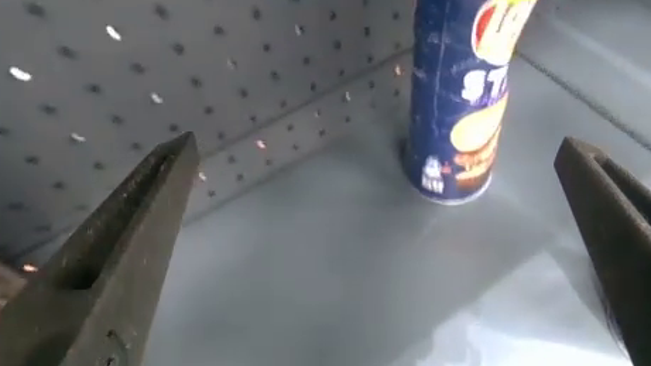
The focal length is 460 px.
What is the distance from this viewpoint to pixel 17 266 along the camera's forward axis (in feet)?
0.96

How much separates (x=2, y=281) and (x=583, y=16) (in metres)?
0.52

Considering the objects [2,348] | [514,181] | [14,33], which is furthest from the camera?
[514,181]

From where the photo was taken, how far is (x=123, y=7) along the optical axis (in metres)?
0.22

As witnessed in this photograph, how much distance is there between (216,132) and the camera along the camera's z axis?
0.31 metres

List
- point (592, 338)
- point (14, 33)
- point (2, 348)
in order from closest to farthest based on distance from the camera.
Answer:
1. point (2, 348)
2. point (14, 33)
3. point (592, 338)

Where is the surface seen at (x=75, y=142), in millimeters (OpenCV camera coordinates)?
(-135, -22, 259)

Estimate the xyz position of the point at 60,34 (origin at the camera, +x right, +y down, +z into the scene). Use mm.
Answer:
(-120, -67, 215)

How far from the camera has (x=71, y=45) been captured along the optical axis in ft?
0.73

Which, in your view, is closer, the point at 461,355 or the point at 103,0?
the point at 103,0

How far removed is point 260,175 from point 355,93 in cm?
9.5

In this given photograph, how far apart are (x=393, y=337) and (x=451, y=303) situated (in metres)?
0.04

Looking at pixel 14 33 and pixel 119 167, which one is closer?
pixel 14 33

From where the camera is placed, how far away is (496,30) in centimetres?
21.0

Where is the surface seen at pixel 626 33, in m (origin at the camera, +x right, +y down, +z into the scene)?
(0.285, -0.142, 0.432)

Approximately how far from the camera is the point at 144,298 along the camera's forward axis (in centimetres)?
9.3

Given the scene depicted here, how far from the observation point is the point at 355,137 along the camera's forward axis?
0.38 m

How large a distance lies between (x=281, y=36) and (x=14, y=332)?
0.790ft

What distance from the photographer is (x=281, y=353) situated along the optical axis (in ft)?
0.96

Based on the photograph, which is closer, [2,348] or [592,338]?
[2,348]

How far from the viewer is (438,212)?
0.34 metres

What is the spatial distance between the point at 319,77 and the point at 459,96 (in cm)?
11.0
